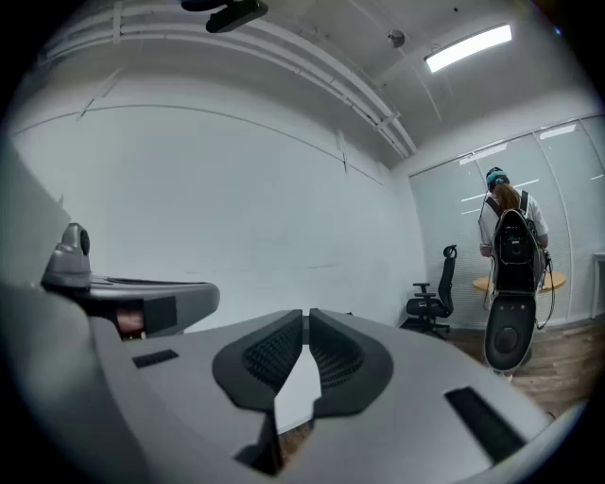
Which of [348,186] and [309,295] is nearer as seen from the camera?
[309,295]

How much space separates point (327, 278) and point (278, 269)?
39.1 centimetres

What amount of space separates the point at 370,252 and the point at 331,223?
23.35 inches

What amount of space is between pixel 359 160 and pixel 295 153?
3.421 feet

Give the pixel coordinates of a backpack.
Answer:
(511, 240)

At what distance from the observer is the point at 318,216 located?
1.03 meters

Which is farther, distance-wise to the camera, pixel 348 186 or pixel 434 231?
pixel 434 231

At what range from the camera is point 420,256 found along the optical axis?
1816 mm

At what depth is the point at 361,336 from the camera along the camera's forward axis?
6.4 centimetres

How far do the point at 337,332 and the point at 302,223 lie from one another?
2.915ft

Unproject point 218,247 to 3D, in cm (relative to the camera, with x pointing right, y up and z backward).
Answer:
(-42.0, -3.6, -64.1)

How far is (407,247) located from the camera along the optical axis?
1.97 metres

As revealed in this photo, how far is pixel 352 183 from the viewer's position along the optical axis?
4.526 feet

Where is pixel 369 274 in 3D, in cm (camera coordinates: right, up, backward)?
(63.9, -34.3, -131.9)

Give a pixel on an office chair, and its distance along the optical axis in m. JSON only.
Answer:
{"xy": [430, 298], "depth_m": 1.285}

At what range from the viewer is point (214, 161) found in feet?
2.19

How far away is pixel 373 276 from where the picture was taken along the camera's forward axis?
1370 mm

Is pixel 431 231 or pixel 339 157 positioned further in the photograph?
pixel 431 231

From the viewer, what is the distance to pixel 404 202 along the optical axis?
6.672ft
